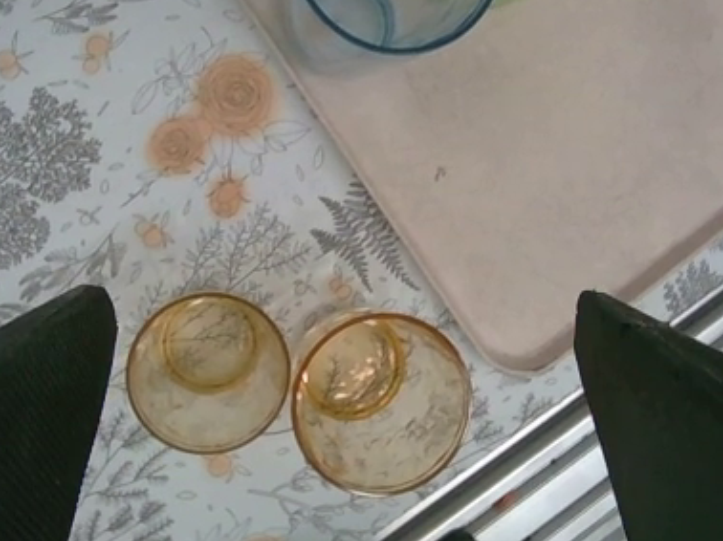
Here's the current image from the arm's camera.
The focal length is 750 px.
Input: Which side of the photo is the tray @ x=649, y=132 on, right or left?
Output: Right.
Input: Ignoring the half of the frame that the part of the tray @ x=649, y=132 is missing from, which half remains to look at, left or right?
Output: Right.
